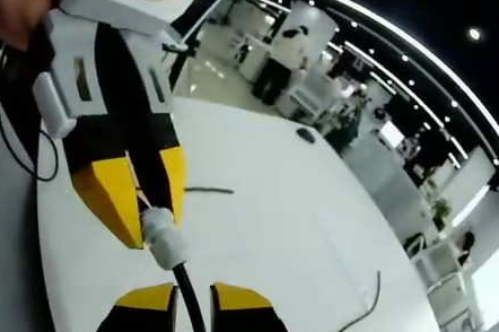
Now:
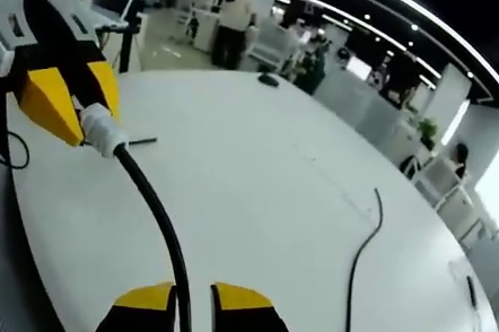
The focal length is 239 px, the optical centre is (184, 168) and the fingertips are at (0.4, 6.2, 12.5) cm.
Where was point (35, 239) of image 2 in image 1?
[48, 257]
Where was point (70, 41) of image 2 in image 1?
[145, 113]
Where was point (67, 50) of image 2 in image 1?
[138, 124]
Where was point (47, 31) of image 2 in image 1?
[120, 93]
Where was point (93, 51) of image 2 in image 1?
[167, 129]
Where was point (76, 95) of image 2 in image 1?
[141, 190]
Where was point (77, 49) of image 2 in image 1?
[151, 126]
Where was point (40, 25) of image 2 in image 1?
[112, 83]
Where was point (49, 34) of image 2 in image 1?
[121, 99]
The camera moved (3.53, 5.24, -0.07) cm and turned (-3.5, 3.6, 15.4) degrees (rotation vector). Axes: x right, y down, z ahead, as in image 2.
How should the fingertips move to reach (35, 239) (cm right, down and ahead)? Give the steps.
In image 1: (48, 257)
Lens distortion: too large to triangulate
Depth by eye ≈ 24.0 cm
Right of the camera ≈ -18.0 cm
Down from the camera ≈ 8.7 cm
From the fingertips = (right, down, depth) - fingertips = (-18.0, 8.7, 24.0) - (0.4, 6.2, 12.5) = (-18.4, 2.5, 11.5) cm
Between the fingers? no
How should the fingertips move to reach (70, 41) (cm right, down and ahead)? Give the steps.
In image 1: (145, 113)
Lens distortion: too large to triangulate
Depth by eye ≈ 13.5 cm
Right of the camera ≈ -7.9 cm
Down from the camera ≈ -8.8 cm
From the fingertips = (right, down, depth) - fingertips = (-7.9, -8.8, 13.5) - (0.4, 6.2, 12.5) = (-8.3, -15.0, 1.0) cm
Between the fingers? no
